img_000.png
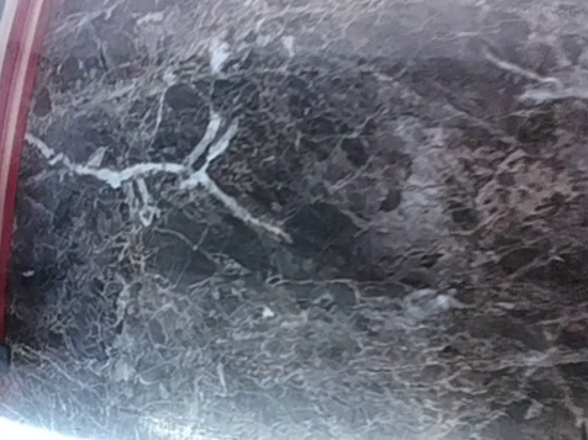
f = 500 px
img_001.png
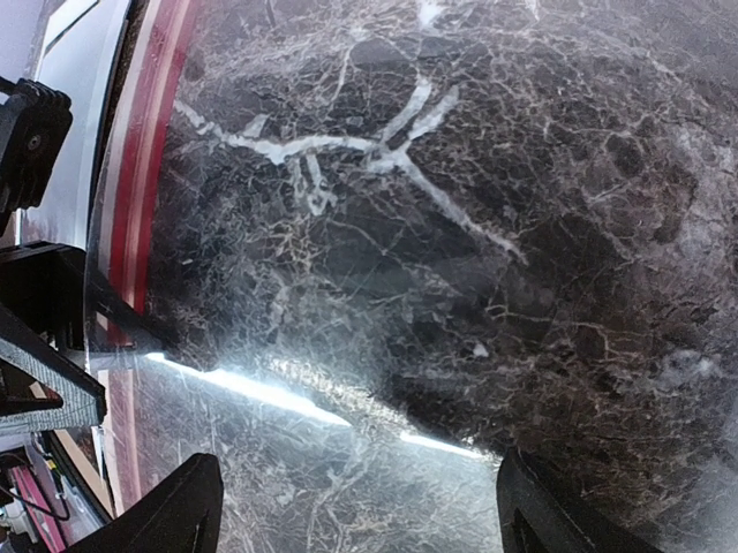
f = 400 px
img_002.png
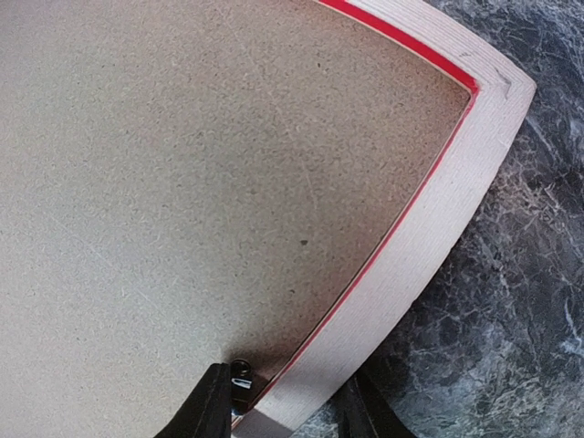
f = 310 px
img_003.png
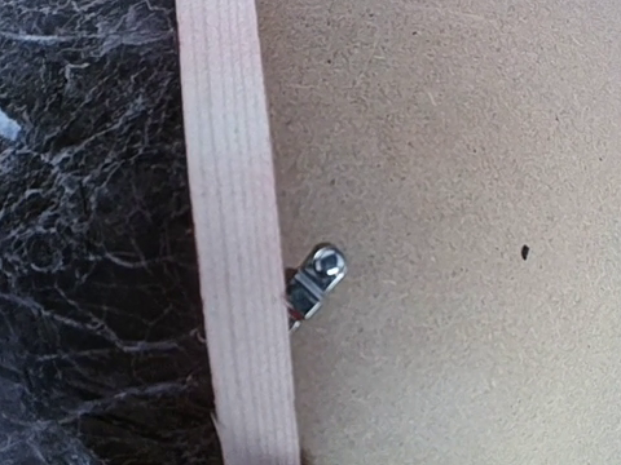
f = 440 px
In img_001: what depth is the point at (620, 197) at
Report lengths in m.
0.078m from the camera.
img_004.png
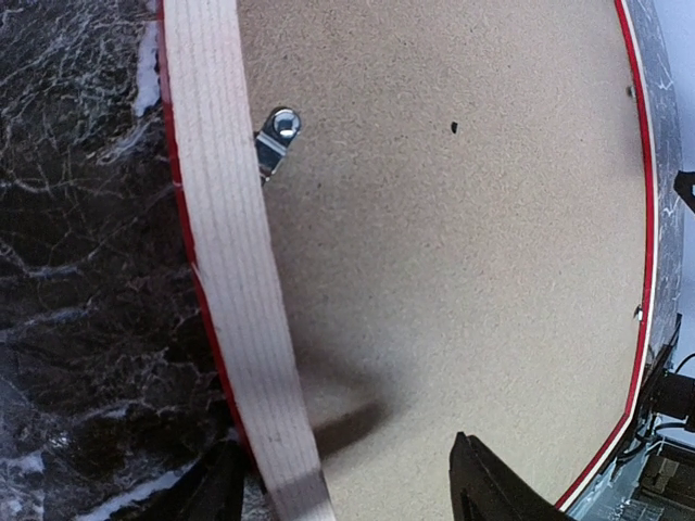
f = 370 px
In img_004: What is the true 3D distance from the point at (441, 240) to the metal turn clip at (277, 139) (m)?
It comes to 0.060m.
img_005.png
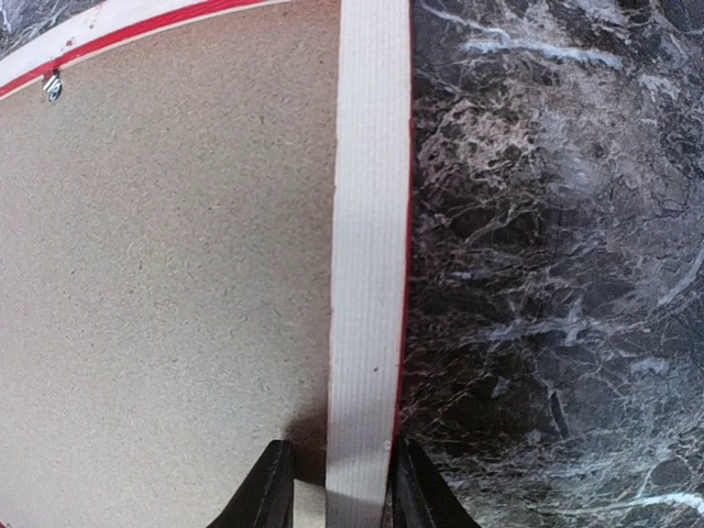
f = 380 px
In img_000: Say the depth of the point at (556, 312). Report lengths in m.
Its depth is about 0.130m.
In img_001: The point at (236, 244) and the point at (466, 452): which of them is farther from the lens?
I think the point at (236, 244).
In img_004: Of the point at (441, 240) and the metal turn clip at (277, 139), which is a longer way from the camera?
Probably the point at (441, 240).
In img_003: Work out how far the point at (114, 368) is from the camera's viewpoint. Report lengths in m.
Looks like 0.091m.
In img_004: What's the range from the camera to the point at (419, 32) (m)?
It's about 0.102m away.
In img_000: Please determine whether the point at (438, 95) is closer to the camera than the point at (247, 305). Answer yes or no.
Yes
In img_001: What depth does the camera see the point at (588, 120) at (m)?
About 0.080m from the camera.
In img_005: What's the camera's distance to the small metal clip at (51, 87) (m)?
That's 0.115m.
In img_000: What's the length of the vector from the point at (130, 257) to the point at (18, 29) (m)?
Looks like 0.156m.
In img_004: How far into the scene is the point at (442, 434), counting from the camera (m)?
0.131m, roughly.
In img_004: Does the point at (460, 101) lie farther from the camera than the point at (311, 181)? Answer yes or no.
Yes
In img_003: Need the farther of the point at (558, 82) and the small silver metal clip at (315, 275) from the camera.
The point at (558, 82) is more distant.
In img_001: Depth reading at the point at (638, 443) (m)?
The camera is 0.077m from the point at (638, 443).
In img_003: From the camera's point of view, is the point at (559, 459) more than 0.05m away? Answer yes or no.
Yes
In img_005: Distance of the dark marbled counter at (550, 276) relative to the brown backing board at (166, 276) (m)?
I'd say 0.110m.
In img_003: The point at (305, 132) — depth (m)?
Its depth is about 0.095m.
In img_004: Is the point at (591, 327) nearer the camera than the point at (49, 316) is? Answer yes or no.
No
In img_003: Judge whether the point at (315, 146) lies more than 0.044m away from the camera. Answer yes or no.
Yes
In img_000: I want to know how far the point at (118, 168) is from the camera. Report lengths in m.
I'd estimate 0.207m.
